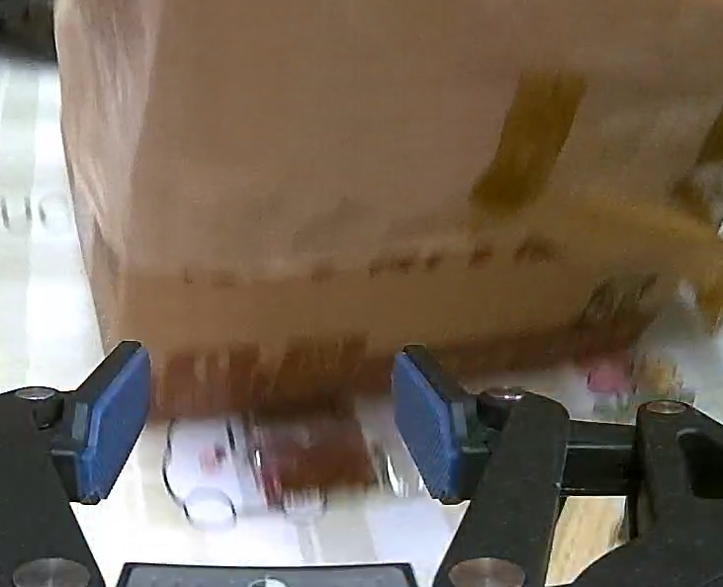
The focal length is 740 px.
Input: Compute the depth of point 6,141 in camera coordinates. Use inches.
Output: 14.4 inches
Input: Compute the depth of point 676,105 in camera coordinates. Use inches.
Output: 9.4 inches
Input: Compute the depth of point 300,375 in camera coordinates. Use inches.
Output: 11.3 inches
